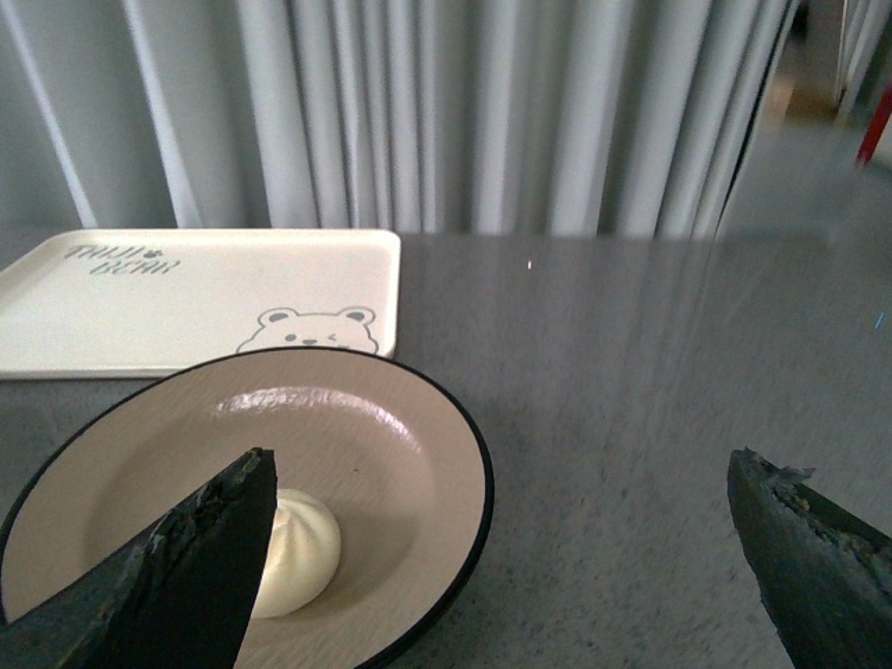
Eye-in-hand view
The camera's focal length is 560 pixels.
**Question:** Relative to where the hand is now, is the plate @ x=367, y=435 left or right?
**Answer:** That's left.

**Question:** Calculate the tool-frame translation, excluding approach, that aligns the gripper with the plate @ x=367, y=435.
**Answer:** It's 5.5 cm to the left and 14.3 cm down.

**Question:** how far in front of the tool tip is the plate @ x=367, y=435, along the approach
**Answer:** I'd say 18.1 cm.

